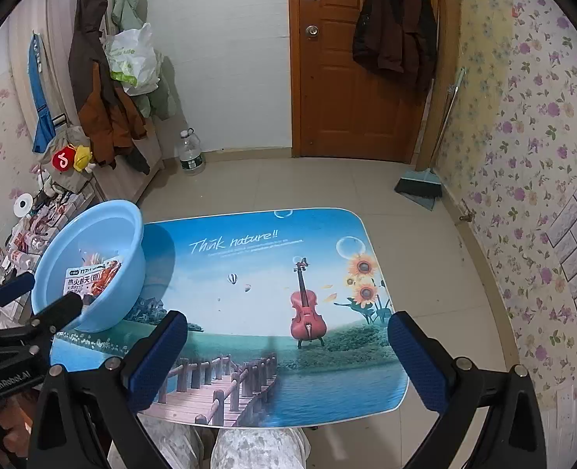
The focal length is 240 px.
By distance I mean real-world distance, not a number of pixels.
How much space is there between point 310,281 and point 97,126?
1146 mm

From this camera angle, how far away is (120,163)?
1.08 metres

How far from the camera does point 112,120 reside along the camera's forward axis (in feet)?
2.60

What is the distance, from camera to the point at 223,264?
373 millimetres

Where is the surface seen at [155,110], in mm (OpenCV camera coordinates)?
(-793, -747, 1126)

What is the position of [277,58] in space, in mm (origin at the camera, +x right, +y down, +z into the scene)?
(-63, -1061, 1155)

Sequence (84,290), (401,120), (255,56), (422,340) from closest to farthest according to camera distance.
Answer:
(422,340) < (84,290) < (255,56) < (401,120)

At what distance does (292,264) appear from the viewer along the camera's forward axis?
1.220ft

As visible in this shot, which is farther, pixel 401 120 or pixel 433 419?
pixel 401 120

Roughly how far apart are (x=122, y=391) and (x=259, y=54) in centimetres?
157.1

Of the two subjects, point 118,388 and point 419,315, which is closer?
point 118,388

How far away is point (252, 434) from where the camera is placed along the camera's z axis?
0.24 meters

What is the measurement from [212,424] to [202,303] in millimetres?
176

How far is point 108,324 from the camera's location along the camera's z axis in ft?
0.83

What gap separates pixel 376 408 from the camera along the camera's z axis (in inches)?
8.37

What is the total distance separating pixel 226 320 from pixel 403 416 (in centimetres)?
76.6

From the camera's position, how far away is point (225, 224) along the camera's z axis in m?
0.44

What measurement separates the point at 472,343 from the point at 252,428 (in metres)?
1.02

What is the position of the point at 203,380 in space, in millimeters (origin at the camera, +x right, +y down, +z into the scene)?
(-107, 181, 244)

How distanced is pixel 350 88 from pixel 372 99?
169mm

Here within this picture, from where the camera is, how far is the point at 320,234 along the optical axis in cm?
41.7

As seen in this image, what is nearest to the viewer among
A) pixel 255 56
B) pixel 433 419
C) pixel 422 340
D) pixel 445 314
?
pixel 422 340

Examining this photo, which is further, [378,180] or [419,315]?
[378,180]
